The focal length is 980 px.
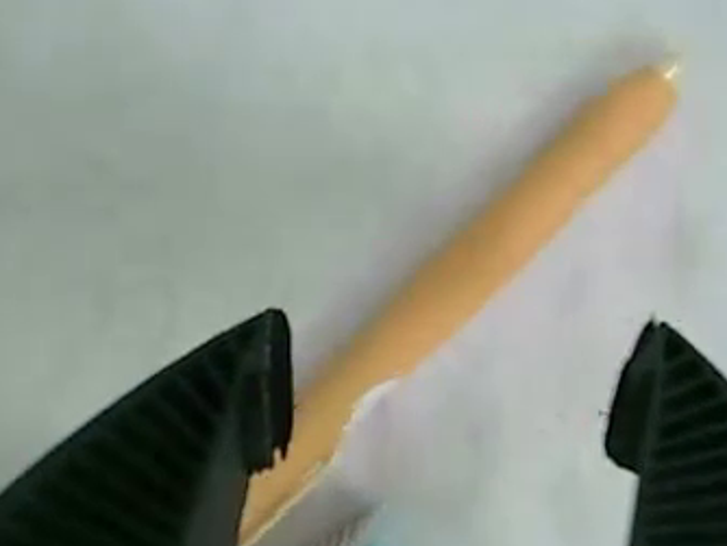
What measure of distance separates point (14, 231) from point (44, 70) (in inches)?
1.19

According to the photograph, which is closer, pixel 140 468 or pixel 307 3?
pixel 140 468

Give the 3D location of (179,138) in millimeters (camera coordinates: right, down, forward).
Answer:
(-33, -24, 176)

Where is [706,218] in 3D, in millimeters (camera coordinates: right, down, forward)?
(59, -9, 170)

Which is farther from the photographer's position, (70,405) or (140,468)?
(70,405)

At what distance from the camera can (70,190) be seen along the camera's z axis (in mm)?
179

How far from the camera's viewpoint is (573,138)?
0.536 ft

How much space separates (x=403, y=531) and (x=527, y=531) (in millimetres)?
23

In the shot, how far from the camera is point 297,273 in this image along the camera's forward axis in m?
0.178

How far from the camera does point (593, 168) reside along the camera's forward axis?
0.163 m

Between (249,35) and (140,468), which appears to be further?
(249,35)

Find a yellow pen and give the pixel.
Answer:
[479, 257]

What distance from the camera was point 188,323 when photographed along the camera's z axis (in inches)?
7.15

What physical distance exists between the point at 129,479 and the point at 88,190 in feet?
0.287

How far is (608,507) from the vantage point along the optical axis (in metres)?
0.178

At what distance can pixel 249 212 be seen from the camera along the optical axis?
0.177 meters

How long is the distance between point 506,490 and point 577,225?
0.050 meters

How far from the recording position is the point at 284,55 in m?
0.172
